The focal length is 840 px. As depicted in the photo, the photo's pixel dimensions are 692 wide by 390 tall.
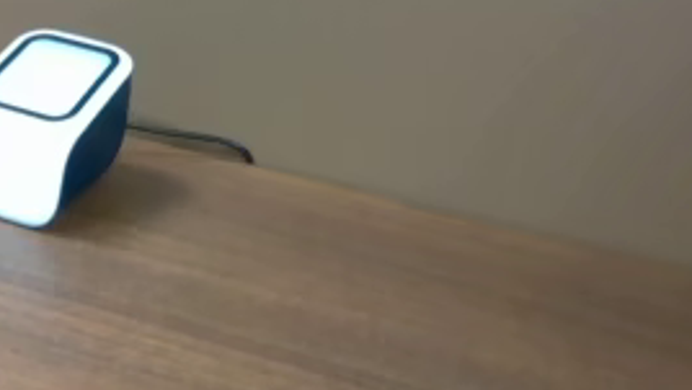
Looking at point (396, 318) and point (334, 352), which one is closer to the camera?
point (334, 352)

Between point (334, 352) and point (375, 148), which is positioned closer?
point (334, 352)

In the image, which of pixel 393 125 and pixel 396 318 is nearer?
pixel 396 318

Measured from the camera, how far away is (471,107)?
619 millimetres

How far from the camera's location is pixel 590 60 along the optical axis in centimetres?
59.5

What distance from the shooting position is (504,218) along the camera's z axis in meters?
0.653

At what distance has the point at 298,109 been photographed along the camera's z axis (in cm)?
63.4

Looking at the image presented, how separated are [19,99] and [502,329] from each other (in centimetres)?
32.6

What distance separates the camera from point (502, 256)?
59.8 centimetres

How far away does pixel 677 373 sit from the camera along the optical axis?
51.3 cm

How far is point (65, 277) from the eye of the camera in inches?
17.99

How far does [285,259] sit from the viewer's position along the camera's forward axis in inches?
20.87

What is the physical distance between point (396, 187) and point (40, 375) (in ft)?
1.107

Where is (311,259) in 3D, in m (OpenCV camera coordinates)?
(-0.024, 0.041, 0.537)

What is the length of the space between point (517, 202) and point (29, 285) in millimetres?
363

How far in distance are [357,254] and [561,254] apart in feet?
0.514

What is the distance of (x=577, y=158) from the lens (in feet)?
2.054

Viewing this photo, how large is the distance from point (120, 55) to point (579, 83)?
31.4 cm

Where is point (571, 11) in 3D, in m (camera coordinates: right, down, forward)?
(0.146, -0.122, 0.583)

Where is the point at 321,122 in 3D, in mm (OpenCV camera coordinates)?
(-21, -55, 636)

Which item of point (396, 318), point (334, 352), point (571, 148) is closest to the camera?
point (334, 352)

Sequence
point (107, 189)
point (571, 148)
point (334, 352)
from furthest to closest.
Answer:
1. point (571, 148)
2. point (107, 189)
3. point (334, 352)

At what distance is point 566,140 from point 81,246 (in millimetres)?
346
